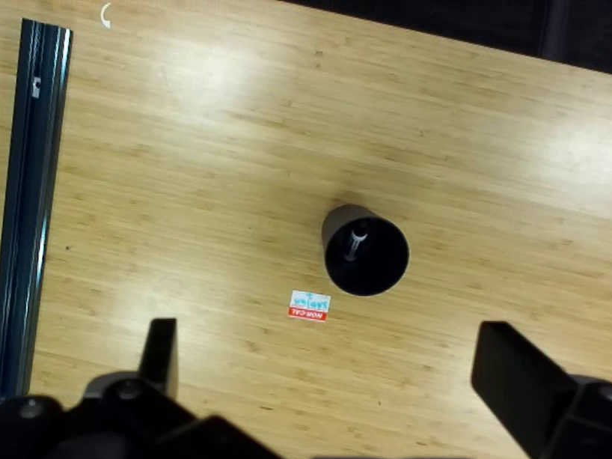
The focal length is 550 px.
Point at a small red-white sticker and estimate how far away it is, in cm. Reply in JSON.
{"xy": [309, 306], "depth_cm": 74.5}
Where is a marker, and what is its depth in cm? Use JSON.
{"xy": [357, 241], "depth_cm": 64.7}
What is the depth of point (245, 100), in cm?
66.5
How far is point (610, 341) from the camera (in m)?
0.731
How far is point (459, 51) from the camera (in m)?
0.631
